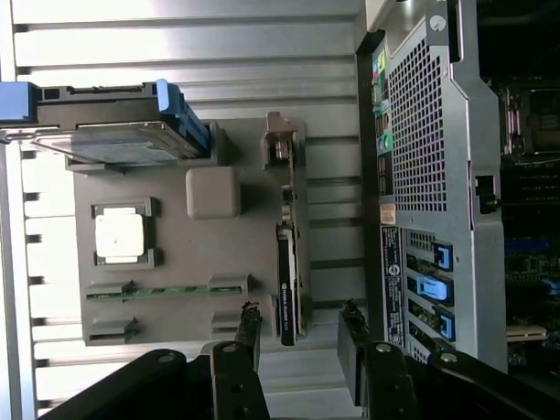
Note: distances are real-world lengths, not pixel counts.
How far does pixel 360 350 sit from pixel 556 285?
0.318 metres

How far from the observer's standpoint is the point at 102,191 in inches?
13.25

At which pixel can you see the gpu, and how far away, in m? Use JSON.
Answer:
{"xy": [286, 281], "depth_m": 0.268}

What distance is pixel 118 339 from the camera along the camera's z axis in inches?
12.38

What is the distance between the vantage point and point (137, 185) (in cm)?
33.8

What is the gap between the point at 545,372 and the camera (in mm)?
326

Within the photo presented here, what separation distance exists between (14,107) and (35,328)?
25.3 cm

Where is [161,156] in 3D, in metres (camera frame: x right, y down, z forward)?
(-0.093, -0.042, 0.284)

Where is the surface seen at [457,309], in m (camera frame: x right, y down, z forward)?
(0.100, 0.056, 0.201)

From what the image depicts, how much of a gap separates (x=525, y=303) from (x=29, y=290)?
1.555ft

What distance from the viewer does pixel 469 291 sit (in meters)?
0.188

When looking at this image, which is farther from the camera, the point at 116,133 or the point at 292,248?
the point at 292,248

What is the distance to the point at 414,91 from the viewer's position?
0.814 ft

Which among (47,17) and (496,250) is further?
(47,17)

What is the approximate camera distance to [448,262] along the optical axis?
0.204 meters

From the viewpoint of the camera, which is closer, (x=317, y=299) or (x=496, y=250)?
(x=496, y=250)

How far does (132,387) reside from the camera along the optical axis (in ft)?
0.273

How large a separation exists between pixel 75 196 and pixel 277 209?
19.0 centimetres
